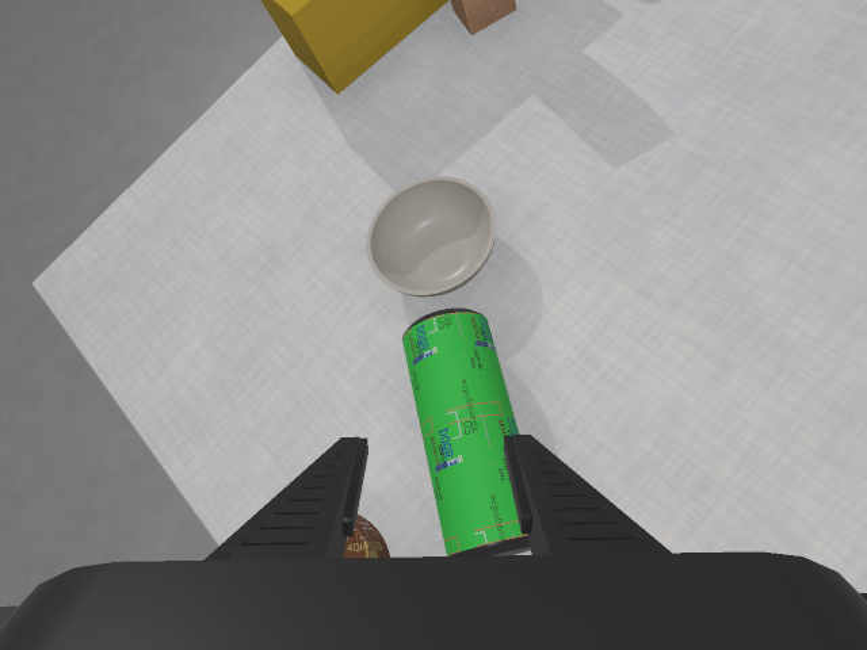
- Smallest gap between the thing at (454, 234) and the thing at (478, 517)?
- 22 millimetres
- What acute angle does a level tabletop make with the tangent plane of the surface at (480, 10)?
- 90 deg
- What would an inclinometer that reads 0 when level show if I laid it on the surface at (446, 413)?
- 12 deg
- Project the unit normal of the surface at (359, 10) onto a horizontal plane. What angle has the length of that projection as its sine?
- 90 deg
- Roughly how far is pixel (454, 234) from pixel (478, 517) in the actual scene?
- 198 millimetres
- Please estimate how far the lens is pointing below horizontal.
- 63 deg
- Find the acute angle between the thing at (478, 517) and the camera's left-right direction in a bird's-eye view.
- 78 deg
